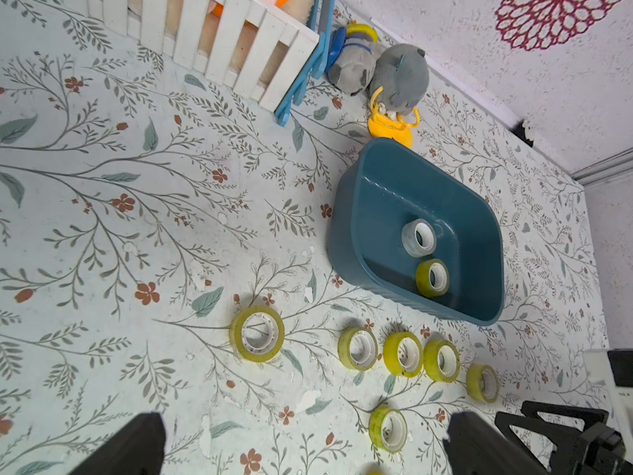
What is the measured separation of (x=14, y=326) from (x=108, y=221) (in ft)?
0.303

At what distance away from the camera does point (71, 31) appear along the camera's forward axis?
11.12 inches

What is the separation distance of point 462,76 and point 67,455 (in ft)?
2.479

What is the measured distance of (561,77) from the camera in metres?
0.622

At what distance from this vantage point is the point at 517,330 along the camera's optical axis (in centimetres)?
51.9

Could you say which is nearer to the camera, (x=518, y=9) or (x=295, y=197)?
(x=295, y=197)

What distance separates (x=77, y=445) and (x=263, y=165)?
10.95 inches

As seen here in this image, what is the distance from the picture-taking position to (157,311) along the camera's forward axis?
0.868ft

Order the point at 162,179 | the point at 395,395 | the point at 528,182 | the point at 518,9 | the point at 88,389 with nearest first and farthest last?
the point at 88,389
the point at 162,179
the point at 395,395
the point at 518,9
the point at 528,182

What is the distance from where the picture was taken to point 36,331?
223 mm

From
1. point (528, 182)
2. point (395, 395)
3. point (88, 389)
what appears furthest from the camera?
point (528, 182)

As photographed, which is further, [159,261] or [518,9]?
[518,9]

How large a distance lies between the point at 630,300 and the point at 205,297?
0.901 meters

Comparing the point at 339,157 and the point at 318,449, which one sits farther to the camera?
the point at 339,157

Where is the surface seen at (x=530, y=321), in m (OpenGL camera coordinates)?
(0.368, -0.138, -0.543)

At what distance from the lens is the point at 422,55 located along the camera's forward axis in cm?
42.3

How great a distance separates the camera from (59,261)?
240 mm

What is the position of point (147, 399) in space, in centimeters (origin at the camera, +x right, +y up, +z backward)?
(-13.4, -12.0, -24.4)

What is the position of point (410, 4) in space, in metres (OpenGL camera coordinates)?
(0.155, 0.360, -0.540)

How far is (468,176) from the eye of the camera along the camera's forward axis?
55.6 cm

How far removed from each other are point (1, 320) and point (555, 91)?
885 millimetres

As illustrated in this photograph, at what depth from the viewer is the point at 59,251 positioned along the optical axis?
0.241 meters

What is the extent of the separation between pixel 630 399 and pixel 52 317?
0.498 meters
